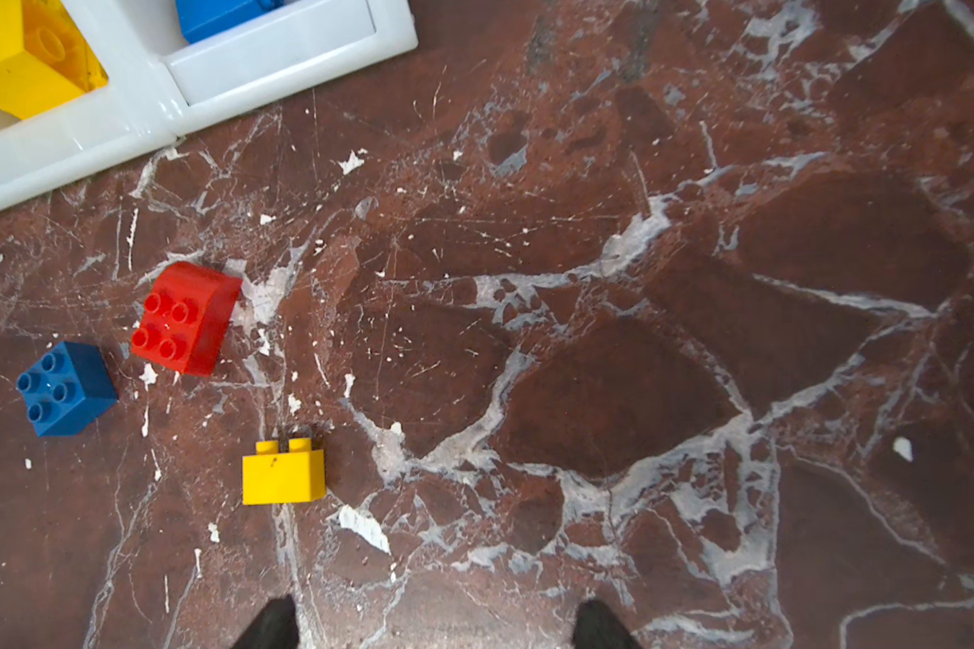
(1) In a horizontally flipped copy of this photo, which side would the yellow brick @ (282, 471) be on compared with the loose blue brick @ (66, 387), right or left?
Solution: left
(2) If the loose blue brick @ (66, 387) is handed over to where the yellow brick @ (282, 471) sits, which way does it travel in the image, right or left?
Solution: right
